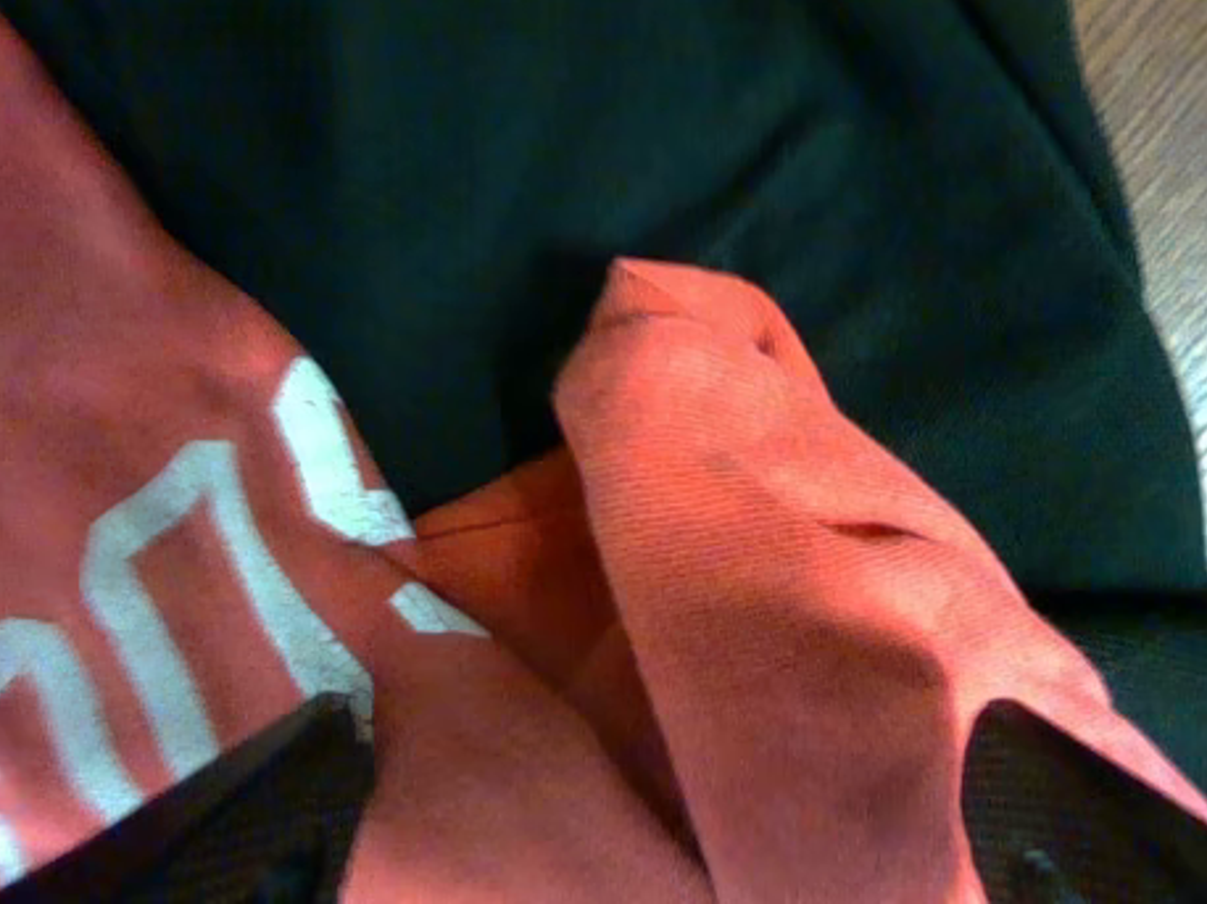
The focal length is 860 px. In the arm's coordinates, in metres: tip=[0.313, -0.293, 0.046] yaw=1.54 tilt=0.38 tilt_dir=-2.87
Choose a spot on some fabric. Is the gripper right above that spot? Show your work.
Fabric: at (673, 657)
Going straight down, the gripper lands at: (672, 697)
Gap right in the image ≈ 0.000 m
Gap up in the image ≈ 0.004 m
Image right, in the arm's axes = (cos(yaw), sin(yaw)) = (cos(1.54), sin(1.54)) = (0.031, 1.000)
Image up, in the arm's axes = (-sin(yaw), cos(yaw)) = (-1.000, 0.031)
Move = gap right × image right + gap up × image up = 0.000 × (0.031, 1.000) + 0.004 × (-1.000, 0.031) = (-0.004, 0.000) m
New position = tip + move = (0.313, -0.293) + (-0.004, 0.000) = (0.309, -0.293) m
Distance to move = √((-0.004)² + 0.000²) = 0.004 m
Lined up (within 0.02 m)? 0.004 < 0.02, so yes
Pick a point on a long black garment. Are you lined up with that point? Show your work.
Long black garment: at (409, 130)
Going straight down, the gripper lands at: (672, 697)
Gap right in the image ≈ -0.043 m
Gap up in the image ≈ 0.077 m
Image right, in the arm's axes = (cos(yaw), sin(yaw)) = (cos(1.54), sin(1.54)) = (0.031, 1.000)
Image up, in the arm's axes = (-sin(yaw), cos(yaw)) = (-1.000, 0.031)
Move = gap right × image right + gap up × image up = -0.043 × (0.031, 1.000) + 0.077 × (-1.000, 0.031) = (-0.078, -0.041) m
New position = tip + move = (0.313, -0.293) + (-0.078, -0.041) = (0.235, -0.334) m
Distance to move = √((-0.078)² + (-0.041)²) = 0.088 m
Lined up (within 0.02 m)? 0.088 ≥ 0.02, so no
